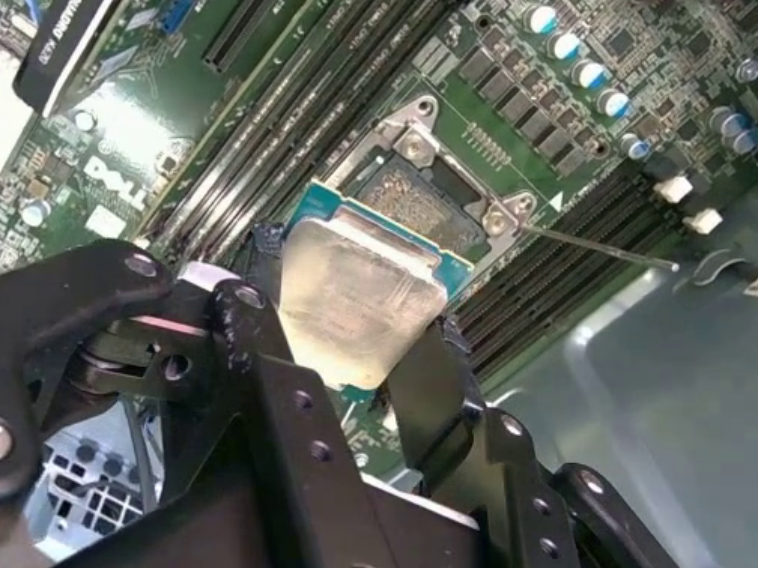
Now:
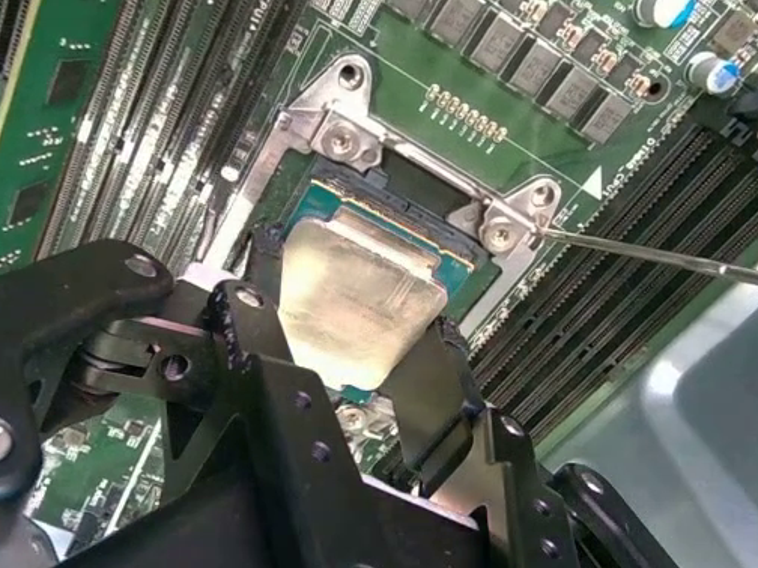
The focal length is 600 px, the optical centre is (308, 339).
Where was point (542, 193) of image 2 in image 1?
[524, 201]
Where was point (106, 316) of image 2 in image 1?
on the gripper
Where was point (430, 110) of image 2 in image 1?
[468, 137]
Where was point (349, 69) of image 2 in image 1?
[425, 104]
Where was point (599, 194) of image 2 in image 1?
[559, 208]
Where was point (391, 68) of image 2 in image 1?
[450, 108]
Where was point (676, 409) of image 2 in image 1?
[585, 356]
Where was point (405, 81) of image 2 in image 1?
[456, 117]
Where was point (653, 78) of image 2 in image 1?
[600, 143]
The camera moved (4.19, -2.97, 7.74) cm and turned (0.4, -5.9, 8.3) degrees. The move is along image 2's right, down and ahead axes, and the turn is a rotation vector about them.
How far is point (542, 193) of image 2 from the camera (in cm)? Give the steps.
In image 1: (524, 201)
Lens distortion: small
With the camera's turn undone = (524, 201) rotated by (-0.4, 5.9, -8.3) degrees = (573, 164)
Parallax in x = 573 − 542 = 31 px
Pixels from centre = 573 − 308 = 265 px
Depth = (focal length × move right − pixels from centre × move ahead) ÷ parallax = (600 × 4.19 − 265 × 7.74) ÷ 31 = (2514 − 2051.1) ÷ 31 = 462.9 ÷ 31 = 14.9 cm
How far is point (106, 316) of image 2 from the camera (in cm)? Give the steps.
In image 1: it moves with the camera, so can't triangulate
Depth ≈ 9.3 cm
